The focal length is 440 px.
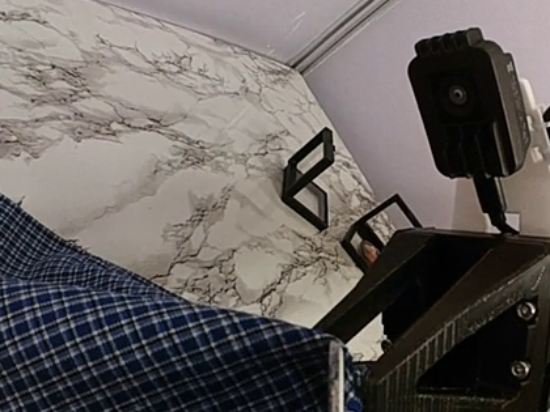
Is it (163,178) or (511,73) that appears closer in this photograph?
(511,73)

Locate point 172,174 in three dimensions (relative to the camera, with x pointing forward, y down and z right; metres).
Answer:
(0.402, -0.029, -0.095)

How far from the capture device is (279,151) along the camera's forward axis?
583 mm

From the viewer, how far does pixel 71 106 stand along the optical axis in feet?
1.157

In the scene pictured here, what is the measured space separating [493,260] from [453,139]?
5.0cm

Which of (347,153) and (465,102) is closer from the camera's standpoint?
(465,102)

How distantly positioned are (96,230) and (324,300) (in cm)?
25.1

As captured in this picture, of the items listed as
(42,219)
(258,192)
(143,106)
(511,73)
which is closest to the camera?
(511,73)

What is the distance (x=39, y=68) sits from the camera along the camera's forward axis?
348mm

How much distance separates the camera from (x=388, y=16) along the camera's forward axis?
2.532 feet

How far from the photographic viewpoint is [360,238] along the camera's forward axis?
1.962 ft

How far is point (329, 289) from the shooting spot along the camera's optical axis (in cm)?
47.7

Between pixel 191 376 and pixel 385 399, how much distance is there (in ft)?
0.173

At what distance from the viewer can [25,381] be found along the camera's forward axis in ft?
0.386

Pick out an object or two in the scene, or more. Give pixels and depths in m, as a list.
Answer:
- thin pale strip [337,408]: 0.085 m

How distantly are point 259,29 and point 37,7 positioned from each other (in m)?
0.410

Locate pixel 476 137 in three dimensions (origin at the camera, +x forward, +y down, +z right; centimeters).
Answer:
(14.6, -2.6, 7.2)

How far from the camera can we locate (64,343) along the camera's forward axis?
117mm
